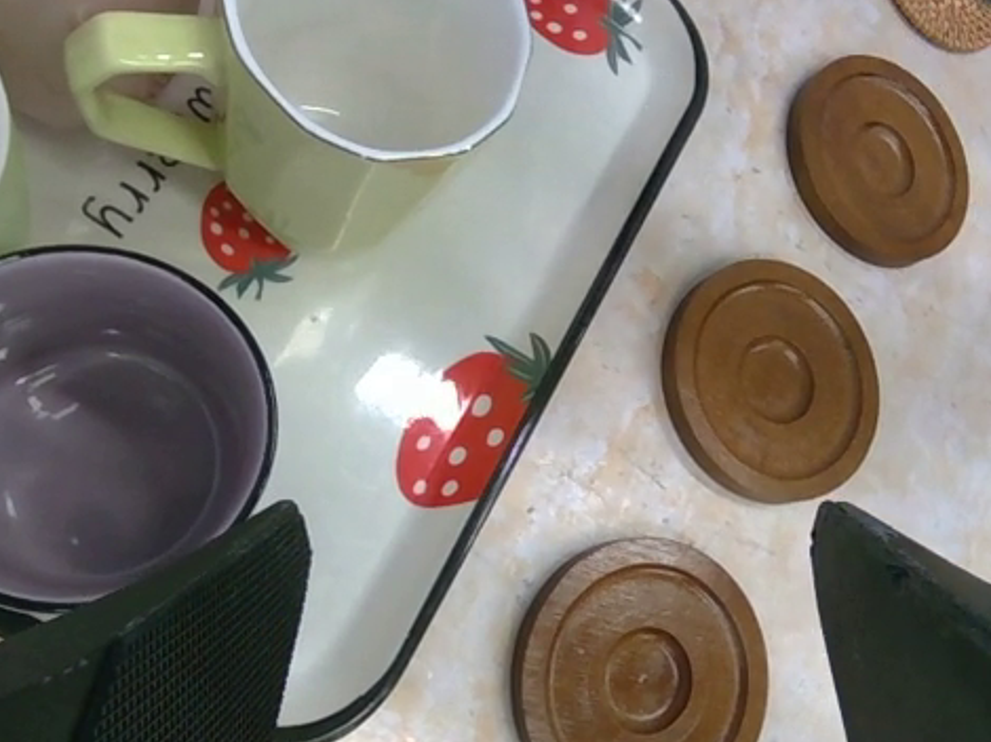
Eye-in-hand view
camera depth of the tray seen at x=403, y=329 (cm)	34.6
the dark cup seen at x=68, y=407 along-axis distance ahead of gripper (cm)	10.4
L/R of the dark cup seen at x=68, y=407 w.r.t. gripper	left
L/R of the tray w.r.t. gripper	left
